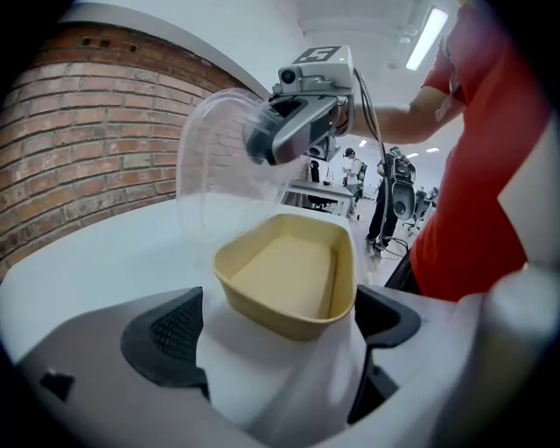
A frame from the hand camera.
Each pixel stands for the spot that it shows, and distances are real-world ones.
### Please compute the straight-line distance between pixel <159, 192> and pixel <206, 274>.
54.7 cm

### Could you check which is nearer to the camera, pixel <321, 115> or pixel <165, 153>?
pixel <321, 115>

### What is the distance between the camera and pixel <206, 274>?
15.1 cm

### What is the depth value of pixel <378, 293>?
6.4 cm

